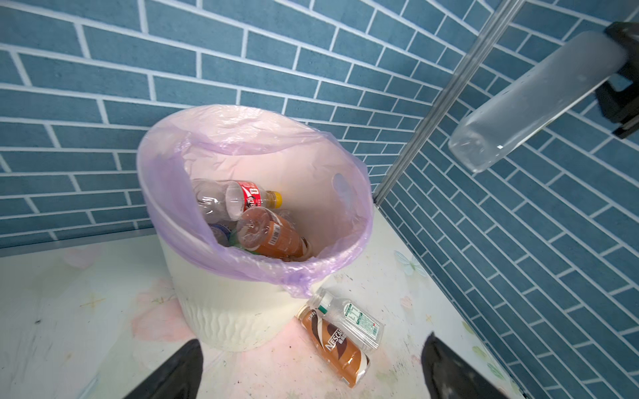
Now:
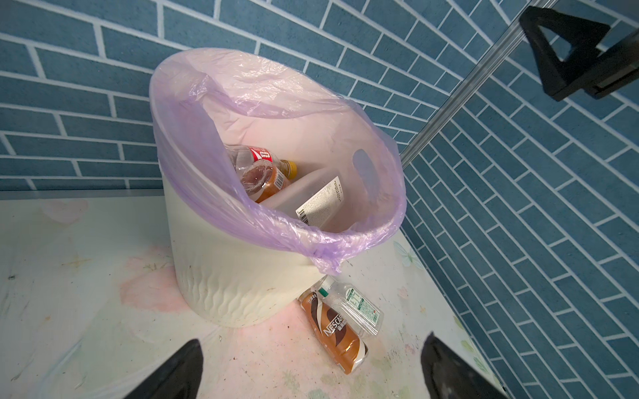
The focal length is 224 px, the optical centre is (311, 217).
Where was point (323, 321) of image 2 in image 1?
[324, 337]
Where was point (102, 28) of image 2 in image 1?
[104, 101]
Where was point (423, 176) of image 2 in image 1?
[417, 183]
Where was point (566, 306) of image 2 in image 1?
[575, 302]
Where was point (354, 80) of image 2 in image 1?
[334, 106]
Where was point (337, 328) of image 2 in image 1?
[338, 342]
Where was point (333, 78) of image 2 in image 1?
[313, 108]
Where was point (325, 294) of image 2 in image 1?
[325, 311]
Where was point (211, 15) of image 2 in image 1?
[194, 76]
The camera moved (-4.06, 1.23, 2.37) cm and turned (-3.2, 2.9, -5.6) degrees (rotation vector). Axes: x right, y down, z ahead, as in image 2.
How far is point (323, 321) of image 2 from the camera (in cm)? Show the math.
Match in image 1: (324, 337)
Lens distortion: small, but non-square pixels can throw off triangulation
Depth ~ 40.1 cm
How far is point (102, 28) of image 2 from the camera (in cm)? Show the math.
Match in image 1: (104, 101)
Lens distortion: small, but non-square pixels can throw off triangulation
Depth ~ 26.5 cm
